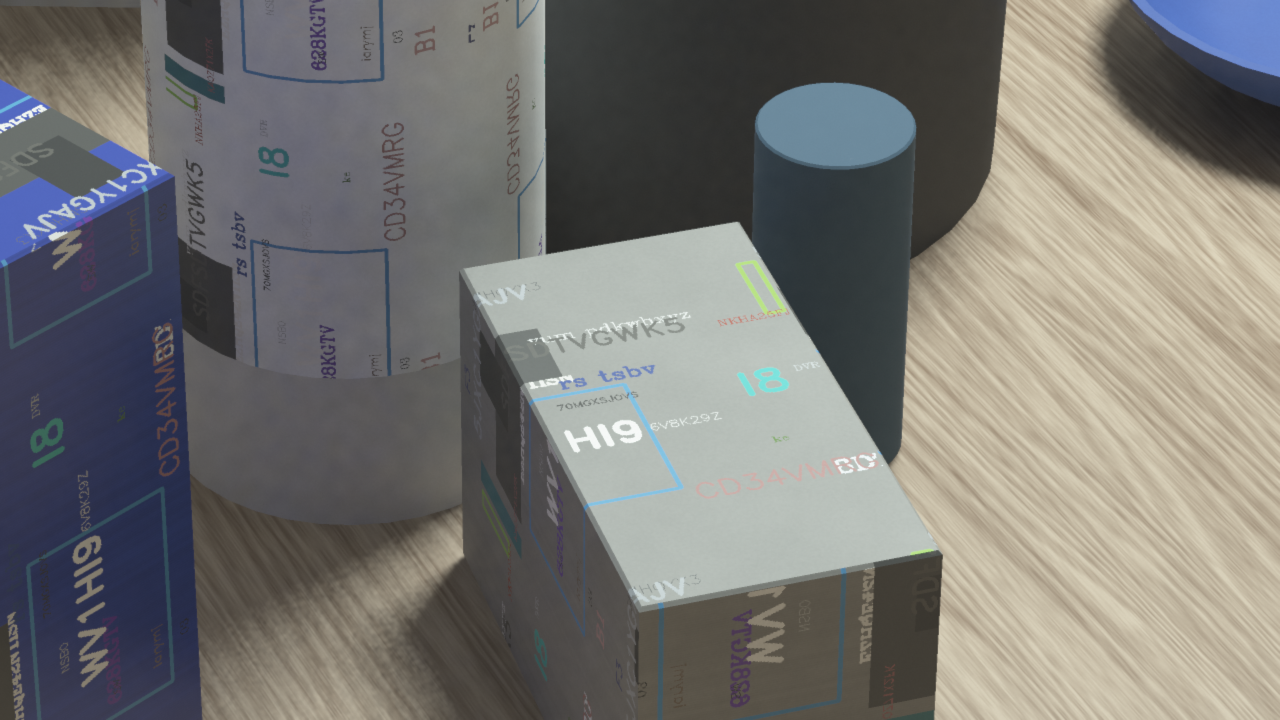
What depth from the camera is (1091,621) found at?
3.699 feet

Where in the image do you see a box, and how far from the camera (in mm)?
(683, 495), 1034 mm

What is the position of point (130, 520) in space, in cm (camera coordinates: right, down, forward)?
(-9.9, 3.1, 100.4)

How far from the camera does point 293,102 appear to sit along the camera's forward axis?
109.1cm

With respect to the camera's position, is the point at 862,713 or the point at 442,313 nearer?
the point at 862,713

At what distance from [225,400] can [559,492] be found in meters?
0.123

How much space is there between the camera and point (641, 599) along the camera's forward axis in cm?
100.6

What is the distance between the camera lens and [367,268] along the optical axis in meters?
1.115

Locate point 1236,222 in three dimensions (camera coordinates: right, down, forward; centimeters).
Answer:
(14.5, -3.4, 125.8)

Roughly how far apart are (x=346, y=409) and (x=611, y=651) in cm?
13.0

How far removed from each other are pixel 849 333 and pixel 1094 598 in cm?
8.0

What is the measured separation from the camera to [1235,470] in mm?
1174

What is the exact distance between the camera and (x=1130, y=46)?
132.6 cm

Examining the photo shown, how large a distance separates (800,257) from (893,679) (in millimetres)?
133

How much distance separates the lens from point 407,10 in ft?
3.546

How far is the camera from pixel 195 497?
3.813ft

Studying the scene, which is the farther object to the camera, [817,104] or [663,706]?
[817,104]

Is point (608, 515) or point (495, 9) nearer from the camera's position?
point (608, 515)
